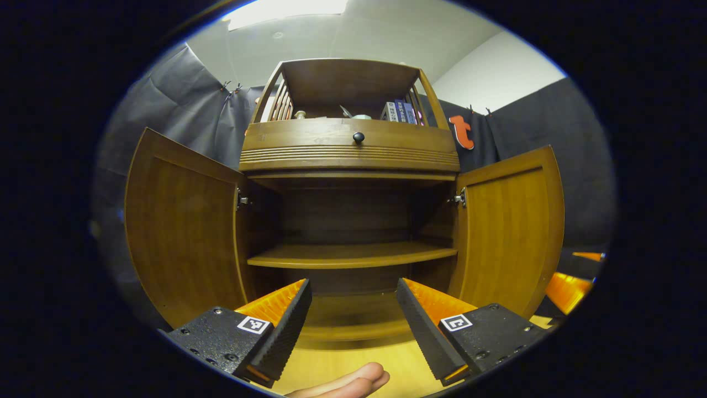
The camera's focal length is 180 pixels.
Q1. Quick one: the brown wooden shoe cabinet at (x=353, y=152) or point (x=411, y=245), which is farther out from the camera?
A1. point (x=411, y=245)

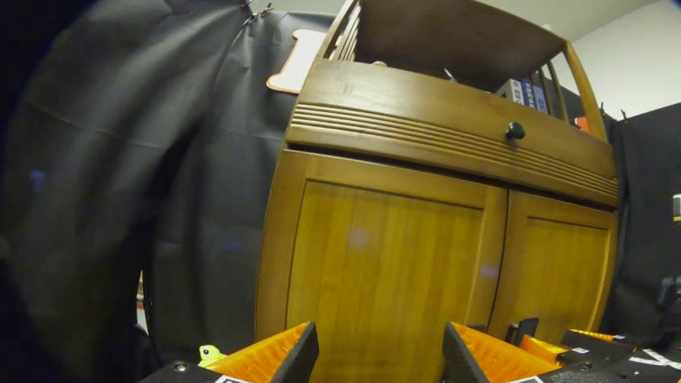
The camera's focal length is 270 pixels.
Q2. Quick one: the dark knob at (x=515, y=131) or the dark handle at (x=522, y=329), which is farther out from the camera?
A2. dark knob

